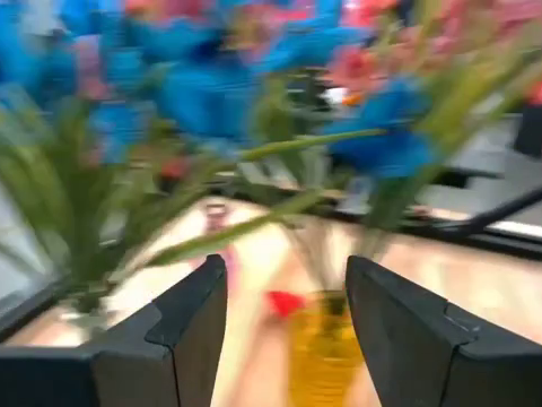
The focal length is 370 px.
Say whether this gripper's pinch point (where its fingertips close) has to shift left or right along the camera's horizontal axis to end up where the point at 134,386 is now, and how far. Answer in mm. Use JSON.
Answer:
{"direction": "left", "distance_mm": 21}

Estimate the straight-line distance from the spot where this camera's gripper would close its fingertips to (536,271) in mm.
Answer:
653

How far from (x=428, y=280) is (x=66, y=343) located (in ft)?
1.57

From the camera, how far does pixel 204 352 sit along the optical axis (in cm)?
7.6

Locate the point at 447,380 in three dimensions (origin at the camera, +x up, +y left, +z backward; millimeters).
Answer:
(-29, -29, -61)

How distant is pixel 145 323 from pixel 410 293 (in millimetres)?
55

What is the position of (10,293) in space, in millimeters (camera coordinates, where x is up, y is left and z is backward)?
(-427, 1240, -1665)

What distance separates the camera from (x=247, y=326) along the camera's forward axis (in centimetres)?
41.7

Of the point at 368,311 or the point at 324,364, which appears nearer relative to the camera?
the point at 368,311

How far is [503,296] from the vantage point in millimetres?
522

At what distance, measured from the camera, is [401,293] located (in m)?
0.08

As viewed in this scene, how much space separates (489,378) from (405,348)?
0.88 inches

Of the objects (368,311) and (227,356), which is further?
(227,356)

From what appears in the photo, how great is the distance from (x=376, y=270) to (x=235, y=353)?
1.056 feet

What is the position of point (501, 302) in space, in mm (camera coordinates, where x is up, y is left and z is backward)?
(-136, -316, -511)

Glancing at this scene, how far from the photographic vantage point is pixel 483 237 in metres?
0.66

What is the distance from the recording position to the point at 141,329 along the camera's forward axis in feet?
0.20

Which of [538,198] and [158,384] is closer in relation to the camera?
[158,384]

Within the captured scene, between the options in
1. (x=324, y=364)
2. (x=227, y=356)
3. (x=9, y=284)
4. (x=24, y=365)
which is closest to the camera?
(x=24, y=365)

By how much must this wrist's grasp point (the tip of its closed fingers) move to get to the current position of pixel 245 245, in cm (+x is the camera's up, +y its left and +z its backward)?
(-4.8, 4.7, -47.7)

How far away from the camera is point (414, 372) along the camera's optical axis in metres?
0.07

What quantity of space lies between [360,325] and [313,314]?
0.22m

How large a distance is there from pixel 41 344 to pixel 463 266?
1.937ft

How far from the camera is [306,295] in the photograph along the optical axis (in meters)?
0.48

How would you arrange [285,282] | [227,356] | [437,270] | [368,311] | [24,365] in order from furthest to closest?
[437,270], [285,282], [227,356], [368,311], [24,365]

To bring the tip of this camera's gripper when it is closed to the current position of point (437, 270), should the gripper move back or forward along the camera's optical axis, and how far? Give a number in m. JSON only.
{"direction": "forward", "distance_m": 0.464}

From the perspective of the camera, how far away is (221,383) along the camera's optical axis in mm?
340
